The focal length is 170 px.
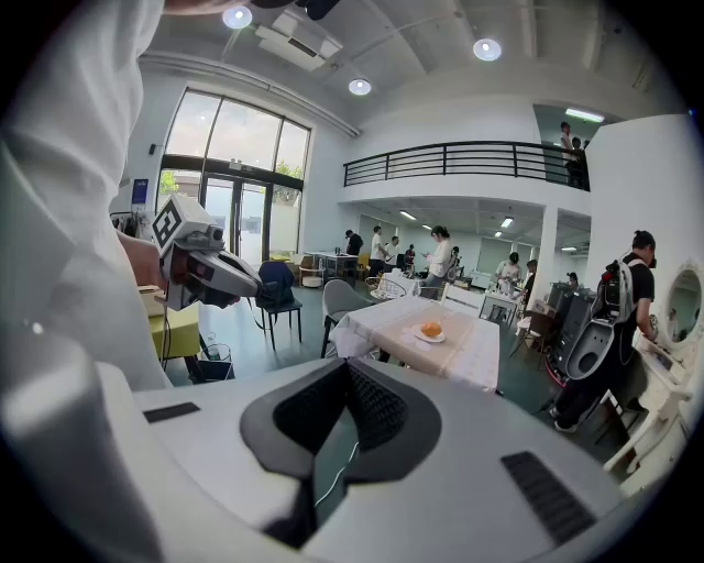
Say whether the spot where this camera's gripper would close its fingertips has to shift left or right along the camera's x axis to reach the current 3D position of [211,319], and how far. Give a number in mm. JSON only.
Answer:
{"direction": "left", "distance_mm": 1651}

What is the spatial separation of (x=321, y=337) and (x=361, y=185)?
366.0 centimetres

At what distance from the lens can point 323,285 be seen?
3402mm

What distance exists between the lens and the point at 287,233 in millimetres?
3672

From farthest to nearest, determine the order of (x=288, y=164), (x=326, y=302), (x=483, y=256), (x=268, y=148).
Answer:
1. (x=483, y=256)
2. (x=288, y=164)
3. (x=268, y=148)
4. (x=326, y=302)

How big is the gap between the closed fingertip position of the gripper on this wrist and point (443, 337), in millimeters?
651

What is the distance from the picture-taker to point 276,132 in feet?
8.912

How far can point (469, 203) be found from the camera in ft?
9.181

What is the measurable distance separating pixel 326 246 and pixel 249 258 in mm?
1908

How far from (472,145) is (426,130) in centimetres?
107.0

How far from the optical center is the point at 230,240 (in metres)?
2.768

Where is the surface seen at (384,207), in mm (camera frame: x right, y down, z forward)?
(1004, -2135, 4758)

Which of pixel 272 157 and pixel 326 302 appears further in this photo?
pixel 272 157

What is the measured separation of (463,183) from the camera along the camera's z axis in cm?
235.9

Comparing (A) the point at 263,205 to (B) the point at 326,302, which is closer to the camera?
(B) the point at 326,302

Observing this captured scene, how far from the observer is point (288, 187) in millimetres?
3324

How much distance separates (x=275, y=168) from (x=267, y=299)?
3167 mm

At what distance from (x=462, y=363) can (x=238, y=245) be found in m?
3.708

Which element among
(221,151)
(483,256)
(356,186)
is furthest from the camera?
(483,256)

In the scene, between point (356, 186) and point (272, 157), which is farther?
point (356, 186)

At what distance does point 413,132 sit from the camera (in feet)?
9.244

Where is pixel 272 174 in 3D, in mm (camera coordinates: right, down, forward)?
(-1665, -2169, 2954)

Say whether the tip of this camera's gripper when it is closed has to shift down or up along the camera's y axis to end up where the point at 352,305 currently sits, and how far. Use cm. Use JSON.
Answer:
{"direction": "down", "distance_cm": 15.0}

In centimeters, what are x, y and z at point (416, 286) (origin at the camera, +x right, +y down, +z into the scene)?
(84.2, 11.9, 205.9)

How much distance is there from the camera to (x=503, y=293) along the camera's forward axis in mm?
2306

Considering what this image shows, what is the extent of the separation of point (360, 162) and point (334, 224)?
1.795 meters

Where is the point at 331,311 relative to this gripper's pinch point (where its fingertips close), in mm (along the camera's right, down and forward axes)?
(-123, 173, 956)
